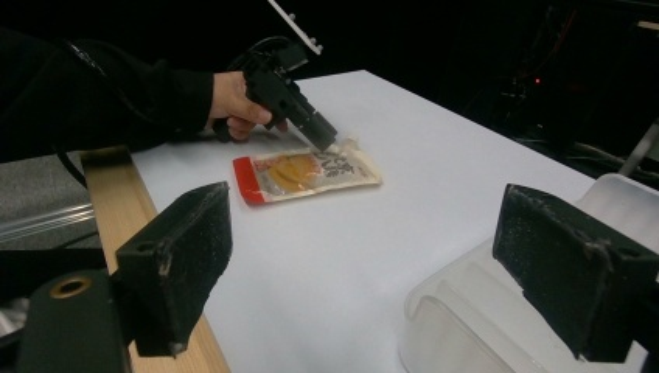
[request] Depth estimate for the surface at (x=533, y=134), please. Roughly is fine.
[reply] 2068 mm.
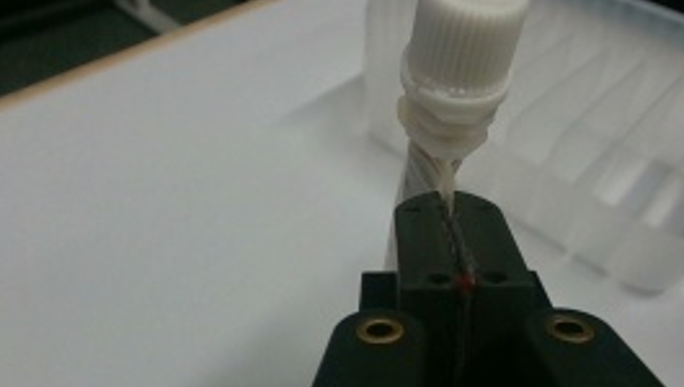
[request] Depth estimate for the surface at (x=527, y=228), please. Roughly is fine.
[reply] 315 mm.
